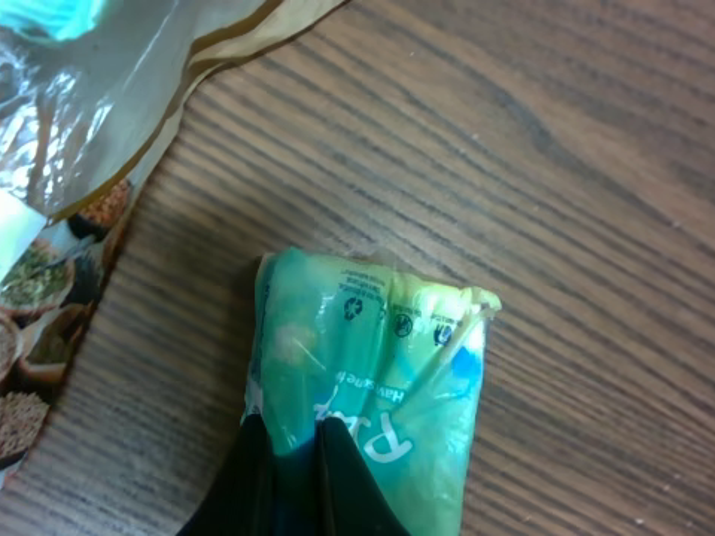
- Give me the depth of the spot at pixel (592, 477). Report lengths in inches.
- 5.0 in
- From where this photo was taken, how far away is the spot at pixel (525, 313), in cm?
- 12.5 cm
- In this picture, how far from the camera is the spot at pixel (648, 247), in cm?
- 13.2 cm
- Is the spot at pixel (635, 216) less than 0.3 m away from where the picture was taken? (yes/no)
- Yes
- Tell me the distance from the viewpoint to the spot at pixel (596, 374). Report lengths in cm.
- 12.8 cm
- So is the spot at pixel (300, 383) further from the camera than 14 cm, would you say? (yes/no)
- No
